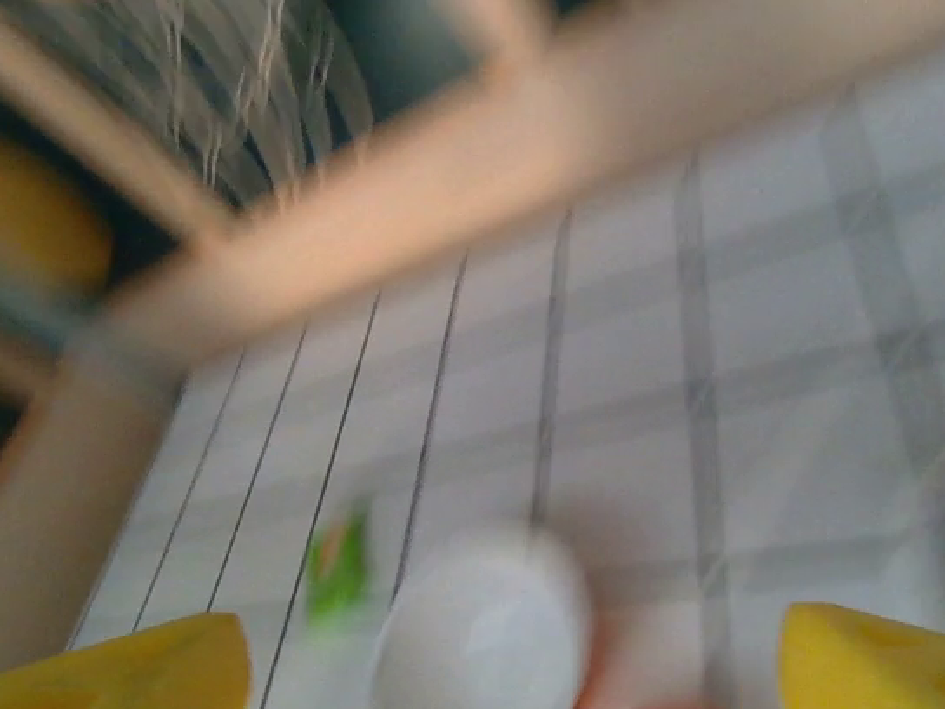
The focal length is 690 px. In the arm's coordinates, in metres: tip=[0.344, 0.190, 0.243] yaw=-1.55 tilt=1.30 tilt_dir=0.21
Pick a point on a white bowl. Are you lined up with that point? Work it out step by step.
White bowl: at (480, 673)
Spot straight below the gripper: below the picture
Offset right in the picture ≈ -0.150 m
Offset up in the picture ≈ 0.101 m
Picture right, in the arm's axes = (cos(yaw), sin(yaw)) = (cos(-1.55), sin(-1.55)) = (0.021, -1.000)
Picture up, in the arm's axes = (-sin(yaw), cos(yaw)) = (1.000, 0.021)
Move = offset right × picture right + offset up × picture up = -0.150 × (0.021, -1.000) + 0.101 × (1.000, 0.021) = (0.098, 0.152) m
Target = tip + move = (0.344, 0.190) + (0.098, 0.152) = (0.442, 0.342) m
Length of the move = √(0.098² + 0.152²) = 0.181 m
Lined up (within 0.02 m)? 0.181 ≥ 0.02, so no
